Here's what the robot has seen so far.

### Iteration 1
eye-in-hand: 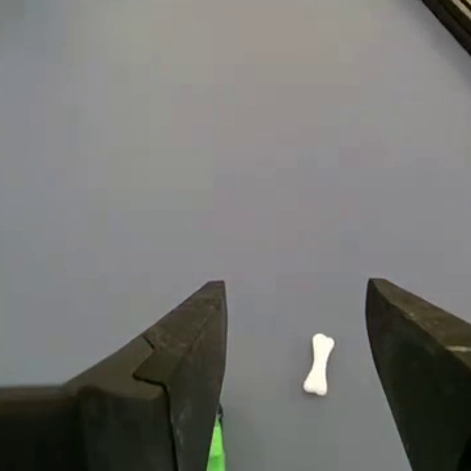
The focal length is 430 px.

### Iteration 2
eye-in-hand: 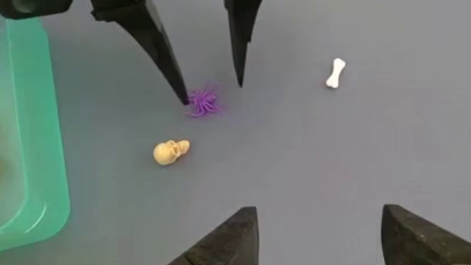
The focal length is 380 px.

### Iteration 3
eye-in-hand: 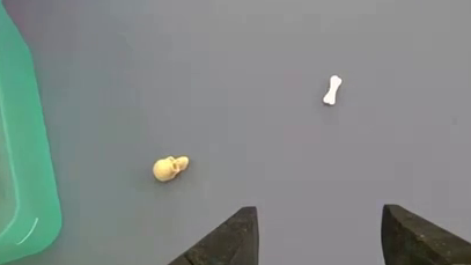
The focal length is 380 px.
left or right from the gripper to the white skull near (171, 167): Left
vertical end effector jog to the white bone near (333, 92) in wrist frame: 7 mm up
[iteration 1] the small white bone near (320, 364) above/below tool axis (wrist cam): 56 mm down
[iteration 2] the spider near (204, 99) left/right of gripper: Left
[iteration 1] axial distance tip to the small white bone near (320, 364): 51 mm
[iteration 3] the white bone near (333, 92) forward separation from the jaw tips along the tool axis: 202 mm
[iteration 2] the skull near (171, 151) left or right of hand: Left
